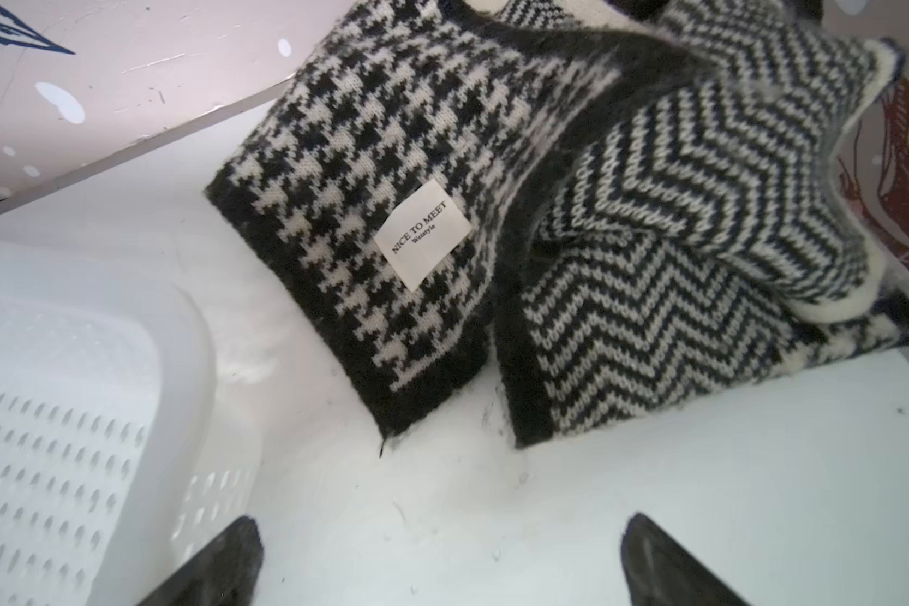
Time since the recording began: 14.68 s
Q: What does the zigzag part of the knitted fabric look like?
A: It has black and whitish chevron stripes running across it in zigzags.
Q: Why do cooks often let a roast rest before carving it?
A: Resting helps the meat hold on to its juices when it is cut.
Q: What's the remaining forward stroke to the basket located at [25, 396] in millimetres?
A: 104 mm.
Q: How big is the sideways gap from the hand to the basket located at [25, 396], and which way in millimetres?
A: 232 mm to the left.
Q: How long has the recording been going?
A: The recording has been going for 14.68 s.
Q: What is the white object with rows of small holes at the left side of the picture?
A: It is a white plastic basket.
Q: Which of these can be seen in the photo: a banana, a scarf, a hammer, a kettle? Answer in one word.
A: Scarf
